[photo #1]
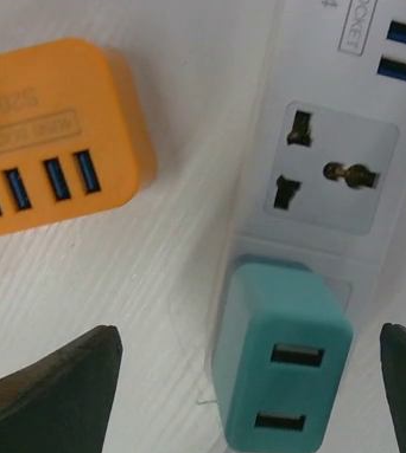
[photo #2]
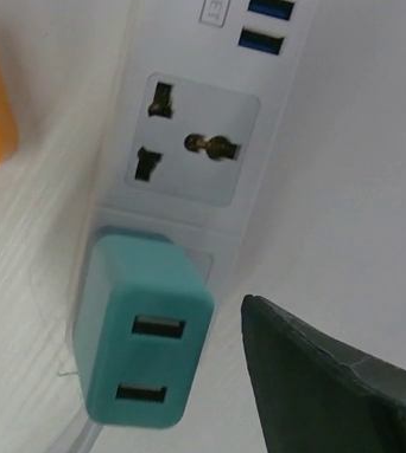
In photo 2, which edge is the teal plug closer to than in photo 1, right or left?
left
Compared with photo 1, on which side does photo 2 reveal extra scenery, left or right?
right
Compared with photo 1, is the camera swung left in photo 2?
no
